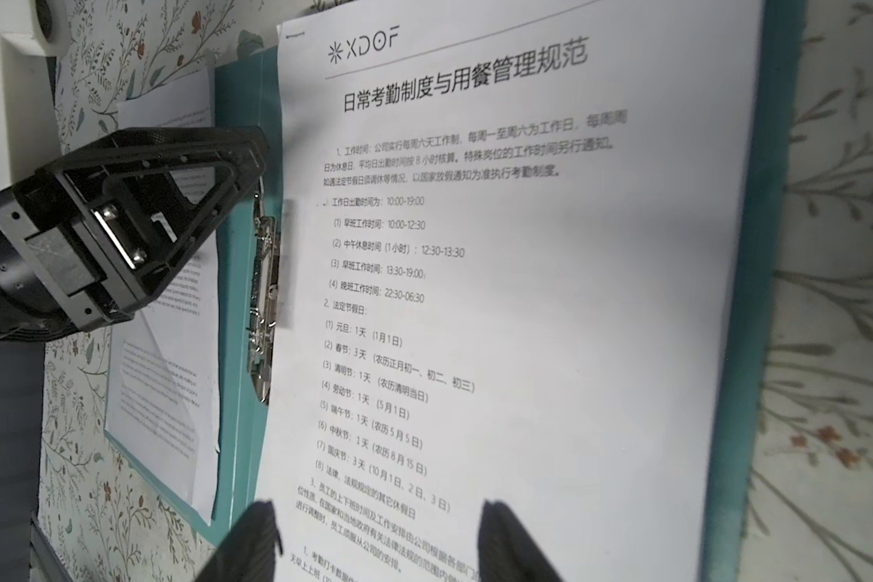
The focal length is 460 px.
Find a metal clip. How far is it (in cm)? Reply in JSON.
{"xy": [267, 227], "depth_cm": 26.2}
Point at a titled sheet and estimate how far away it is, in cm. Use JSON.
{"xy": [518, 105], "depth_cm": 17.1}
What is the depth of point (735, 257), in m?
0.127
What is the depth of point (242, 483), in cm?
29.2
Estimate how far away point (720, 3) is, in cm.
12.6
